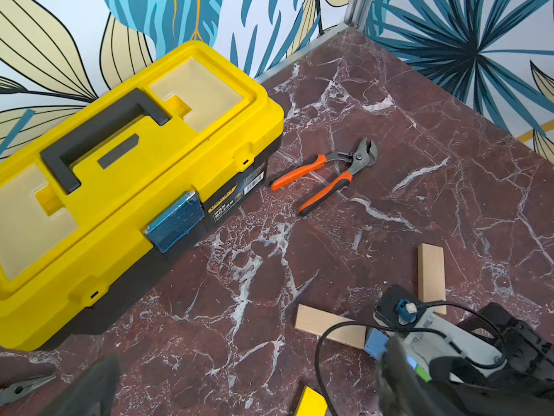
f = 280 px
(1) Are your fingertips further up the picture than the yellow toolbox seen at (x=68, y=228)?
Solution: no
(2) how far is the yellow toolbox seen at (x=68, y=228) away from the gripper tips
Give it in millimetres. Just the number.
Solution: 233
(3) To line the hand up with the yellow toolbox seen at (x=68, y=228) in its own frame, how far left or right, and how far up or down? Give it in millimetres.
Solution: left by 164 / down by 46
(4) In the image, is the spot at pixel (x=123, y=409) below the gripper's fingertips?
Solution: yes
